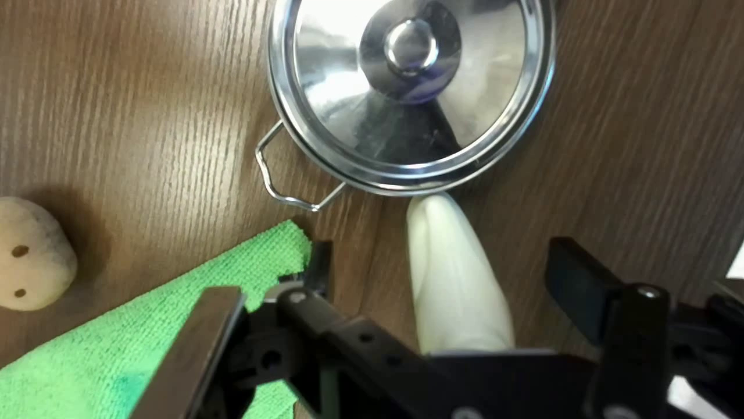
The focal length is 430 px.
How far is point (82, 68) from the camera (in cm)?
19.0
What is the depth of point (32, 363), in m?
0.21
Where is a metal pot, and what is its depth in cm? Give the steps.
Position in the image: (409, 77)
Opposite edges: (276, 105), (539, 105)
Span in the image = 539 - 276 = 263 px
Physical span ~ 9.4 cm
Distance from the camera = focal length * physical span / span in the image = 430 * 9.4 / 263 = 15.4 cm
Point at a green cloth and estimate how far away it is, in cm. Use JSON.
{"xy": [81, 377], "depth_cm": 19.8}
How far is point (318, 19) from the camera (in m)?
0.15
